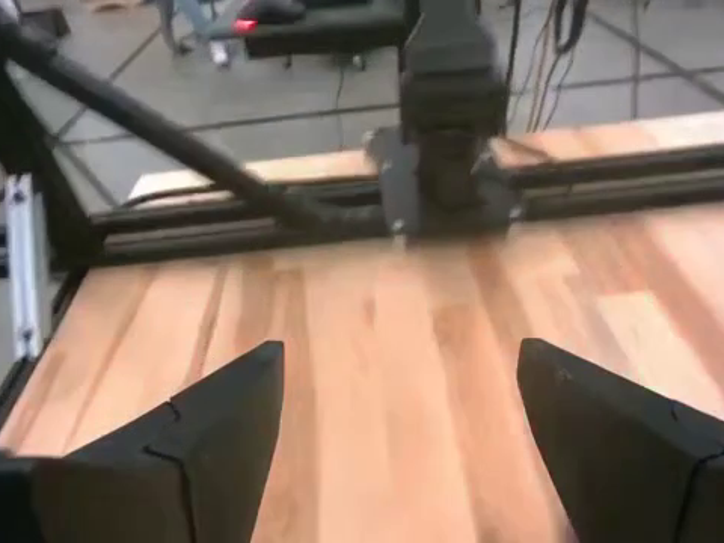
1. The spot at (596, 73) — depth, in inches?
110.0 inches
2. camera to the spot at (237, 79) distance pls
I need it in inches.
127.0 inches
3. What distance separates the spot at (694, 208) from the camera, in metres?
0.460 metres
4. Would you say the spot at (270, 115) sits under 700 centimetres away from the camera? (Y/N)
Y
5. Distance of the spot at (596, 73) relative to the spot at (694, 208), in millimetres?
2768 millimetres
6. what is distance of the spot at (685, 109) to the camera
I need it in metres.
2.386 metres
